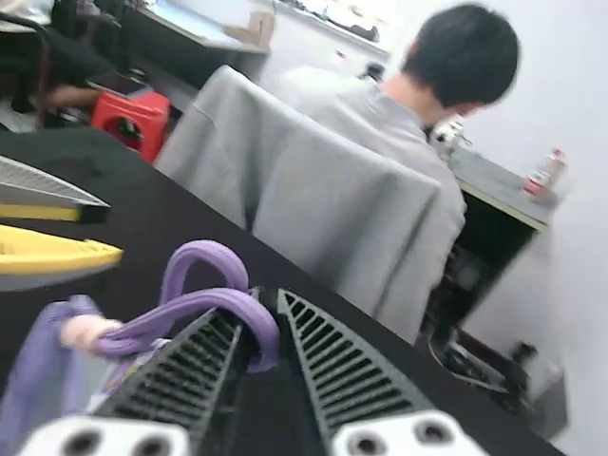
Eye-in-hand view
Tell me the distance from the viewpoint to point (472, 427).
0.53 m
I'd like the distance from the camera to point (475, 327).
1.92 m
I'd like to know the distance between point (23, 25) and point (554, 169).
2.03 m
Quick check: how far is point (586, 166) from point (593, 98)?
0.27 m
please estimate depth for point (154, 44)
2.36 m
